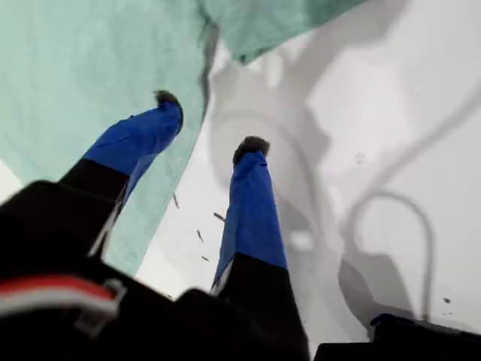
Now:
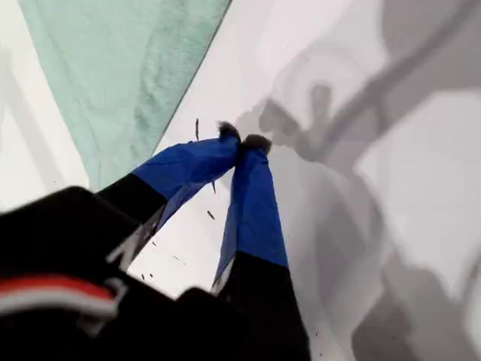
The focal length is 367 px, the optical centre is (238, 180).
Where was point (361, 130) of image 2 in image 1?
[286, 161]
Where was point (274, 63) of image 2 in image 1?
[222, 140]
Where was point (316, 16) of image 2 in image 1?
[236, 109]
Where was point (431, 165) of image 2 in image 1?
[328, 167]
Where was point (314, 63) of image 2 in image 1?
[245, 133]
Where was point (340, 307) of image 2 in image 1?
[319, 275]
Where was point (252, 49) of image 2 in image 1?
[206, 136]
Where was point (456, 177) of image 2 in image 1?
[342, 169]
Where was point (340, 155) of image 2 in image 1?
[280, 179]
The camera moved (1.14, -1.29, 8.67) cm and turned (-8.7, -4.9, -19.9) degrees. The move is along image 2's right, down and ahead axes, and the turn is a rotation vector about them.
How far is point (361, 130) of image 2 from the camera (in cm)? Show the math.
Same point in image 1: (286, 161)
Lens distortion: small
With the camera's turn undone = (286, 161) rotated by (8.7, 4.9, 19.9) degrees = (332, 128)
Parallax in x = 332 - 361 = -29 px
Pixels from centre = 332 - 238 = 94 px
Depth = (focal length * move right - pixels from centre * move ahead) / parallax = (367 * 1.14 - 94 * 8.67) / (-29) = (418.38 - 814.98) / (-29) = -396.6 / (-29) = 13.7 cm
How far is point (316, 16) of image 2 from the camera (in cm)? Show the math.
Same point in image 1: (236, 109)
Lens distortion: small
With the camera's turn undone = (236, 109) rotated by (8.7, 4.9, 19.9) degrees = (303, 59)
Parallax in y = 59 - 16 = 43 px
Pixels from centre = 59 - 180 = -121 px
Depth = (focal length * move down - pixels from centre * move ahead) / parallax = (367 * (-1.29) - (-121) * 8.67) / 43 = (-473.43 - (-1049.07)) / 43 = 575.64 / 43 = 13.4 cm
